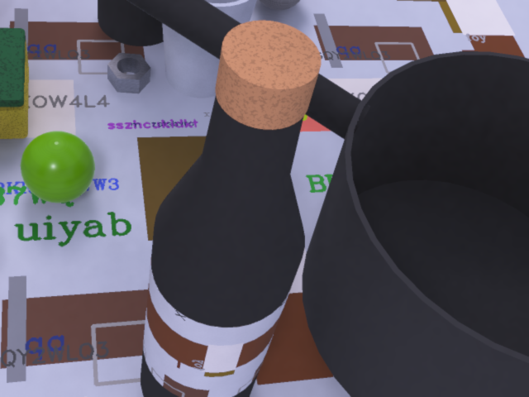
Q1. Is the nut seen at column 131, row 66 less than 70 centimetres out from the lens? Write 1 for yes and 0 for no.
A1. 1

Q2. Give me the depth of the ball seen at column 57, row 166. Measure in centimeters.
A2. 42.4

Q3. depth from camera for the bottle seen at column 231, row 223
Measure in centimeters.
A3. 25.9

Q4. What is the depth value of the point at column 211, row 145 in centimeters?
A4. 24.5

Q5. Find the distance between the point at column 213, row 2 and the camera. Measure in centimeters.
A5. 52.2

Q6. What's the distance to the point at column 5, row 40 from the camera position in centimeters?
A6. 48.2

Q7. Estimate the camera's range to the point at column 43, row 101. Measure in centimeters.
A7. 50.3

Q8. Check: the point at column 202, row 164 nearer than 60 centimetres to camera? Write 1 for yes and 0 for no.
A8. 1

